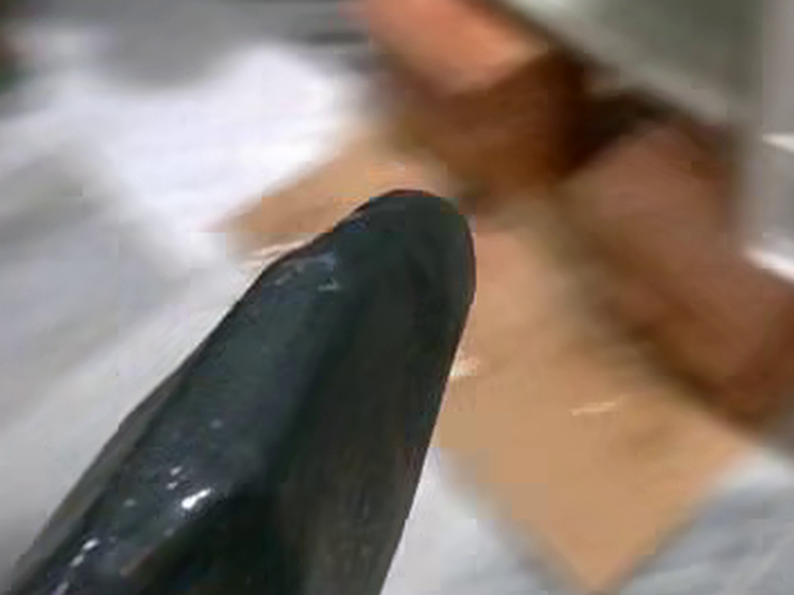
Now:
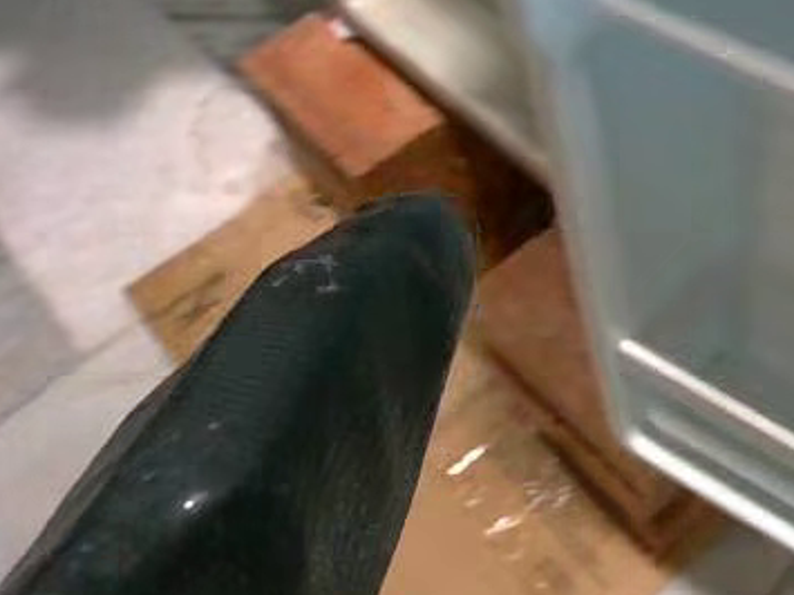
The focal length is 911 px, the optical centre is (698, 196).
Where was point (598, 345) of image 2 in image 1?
[751, 156]
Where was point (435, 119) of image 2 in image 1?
[537, 50]
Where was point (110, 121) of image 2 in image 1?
[201, 82]
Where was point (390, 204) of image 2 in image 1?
on the gripper
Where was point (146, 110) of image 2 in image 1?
[225, 75]
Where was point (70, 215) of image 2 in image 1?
[163, 163]
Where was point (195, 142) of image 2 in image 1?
[275, 100]
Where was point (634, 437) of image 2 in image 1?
[767, 250]
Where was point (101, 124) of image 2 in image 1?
[183, 86]
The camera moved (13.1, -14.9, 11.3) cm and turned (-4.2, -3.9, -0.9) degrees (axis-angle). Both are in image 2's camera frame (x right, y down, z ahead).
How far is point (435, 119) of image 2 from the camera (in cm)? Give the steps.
Match in image 1: (537, 50)
Lens distortion: small
Without the rotation = (537, 50) rotated by (4.2, 3.9, 0.9) degrees = (601, -20)
Shift in x = 601 − 435 = 166 px
Pixels from centre = 601 − 698 = -97 px
Depth = (focal length × move right − pixels from centre × move ahead) ÷ shift = (911 × 13.1 − (-97) × 11.3) ÷ 166 = (11934.1 − (-1096.1)) ÷ 166 = 13030.2 ÷ 166 = 78.5 cm
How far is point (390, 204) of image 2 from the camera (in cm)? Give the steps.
Match in image 1: it moves with the camera, so can't triangulate
Depth ≈ 9.3 cm
